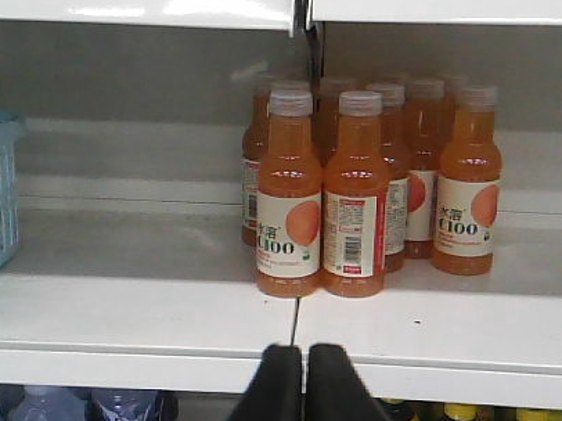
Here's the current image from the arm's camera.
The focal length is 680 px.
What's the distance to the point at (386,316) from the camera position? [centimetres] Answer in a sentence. From where the picture was taken, the point at (386,316) is about 62.8 centimetres away.
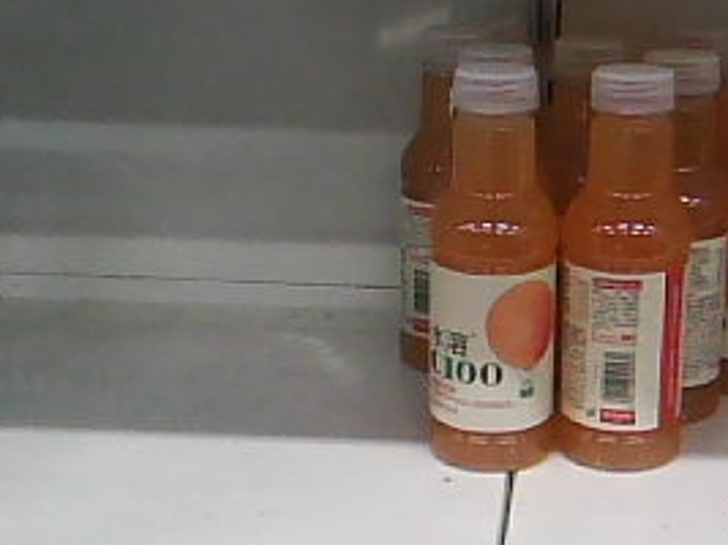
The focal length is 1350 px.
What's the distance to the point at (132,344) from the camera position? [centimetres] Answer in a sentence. From where the picture was taken, the point at (132,344) is about 84.1 centimetres away.
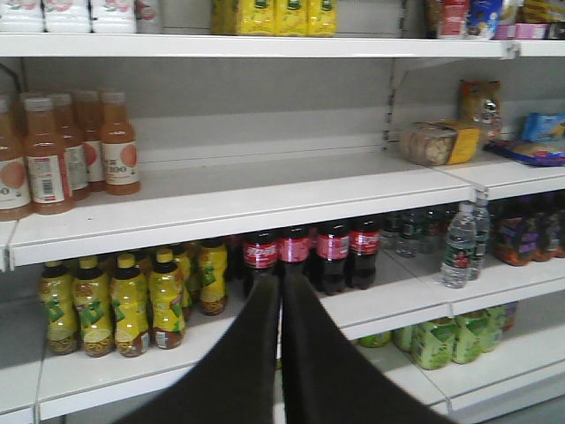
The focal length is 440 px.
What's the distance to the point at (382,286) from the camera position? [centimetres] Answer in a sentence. From where the picture was taken, the point at (382,286) is about 111.0 centimetres away.
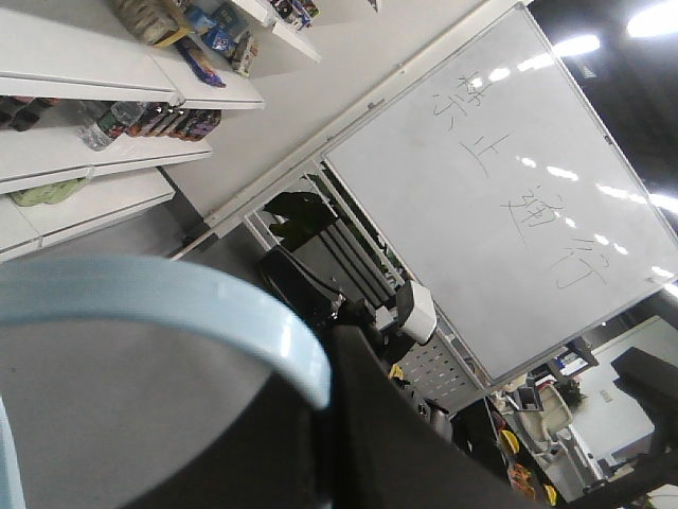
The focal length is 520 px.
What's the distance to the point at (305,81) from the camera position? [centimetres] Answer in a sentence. From where the picture was taken, the point at (305,81) is about 227.0 centimetres away.
